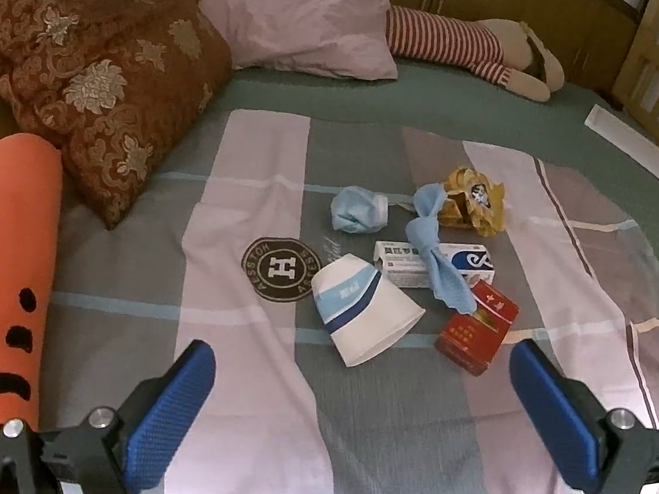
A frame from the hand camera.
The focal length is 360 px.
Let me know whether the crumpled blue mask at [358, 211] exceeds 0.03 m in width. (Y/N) Y.
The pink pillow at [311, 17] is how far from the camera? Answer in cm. 69.4
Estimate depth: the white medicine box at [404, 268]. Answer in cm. 36.5
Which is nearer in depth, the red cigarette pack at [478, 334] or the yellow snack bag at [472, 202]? red cigarette pack
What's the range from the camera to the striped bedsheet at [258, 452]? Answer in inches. 9.2
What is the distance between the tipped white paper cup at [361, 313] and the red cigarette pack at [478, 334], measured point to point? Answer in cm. 11.9
